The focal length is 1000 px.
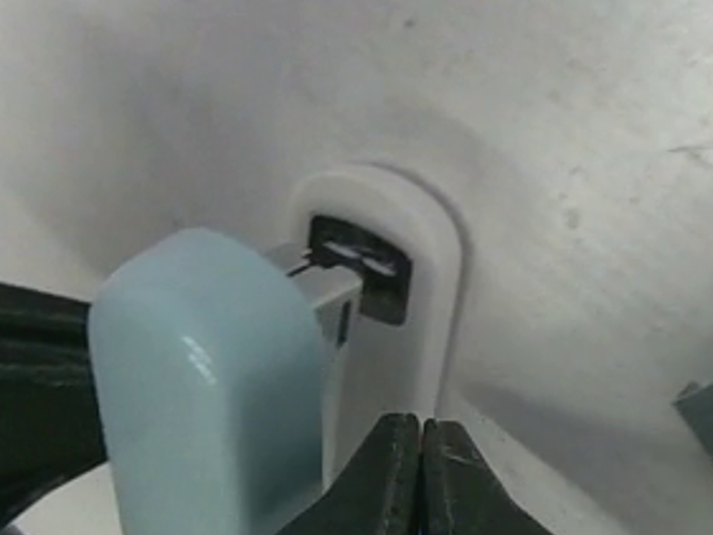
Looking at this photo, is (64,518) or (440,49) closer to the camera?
(440,49)

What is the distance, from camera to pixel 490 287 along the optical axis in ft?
0.50

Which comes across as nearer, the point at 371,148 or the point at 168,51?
the point at 371,148

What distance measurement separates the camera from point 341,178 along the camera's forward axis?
0.16 m

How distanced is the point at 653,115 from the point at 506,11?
0.03 meters

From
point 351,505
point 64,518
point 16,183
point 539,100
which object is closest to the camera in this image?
point 351,505

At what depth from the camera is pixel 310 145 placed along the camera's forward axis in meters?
0.17

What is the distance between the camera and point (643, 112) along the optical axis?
129 millimetres

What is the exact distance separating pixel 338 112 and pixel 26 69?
80 mm

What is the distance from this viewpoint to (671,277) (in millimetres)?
133

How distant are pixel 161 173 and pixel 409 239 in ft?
0.20

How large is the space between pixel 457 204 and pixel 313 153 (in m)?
0.03

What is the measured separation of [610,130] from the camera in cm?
13.2

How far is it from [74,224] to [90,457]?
0.208 feet

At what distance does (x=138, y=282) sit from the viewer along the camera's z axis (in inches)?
4.93

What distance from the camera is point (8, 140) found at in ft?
0.72

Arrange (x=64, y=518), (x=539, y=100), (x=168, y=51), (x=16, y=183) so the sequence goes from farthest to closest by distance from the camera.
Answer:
(x=64, y=518) > (x=16, y=183) > (x=168, y=51) > (x=539, y=100)

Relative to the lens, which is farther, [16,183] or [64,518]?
[64,518]

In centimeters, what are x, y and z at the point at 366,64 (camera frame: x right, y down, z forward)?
(0.2, -3.1, 15.5)

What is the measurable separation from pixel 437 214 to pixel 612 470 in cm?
4.7

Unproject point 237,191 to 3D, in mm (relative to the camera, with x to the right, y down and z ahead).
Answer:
(-21, -13, 181)

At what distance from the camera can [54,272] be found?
22.5 cm

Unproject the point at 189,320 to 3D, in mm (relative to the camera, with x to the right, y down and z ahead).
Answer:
(-20, 6, 122)
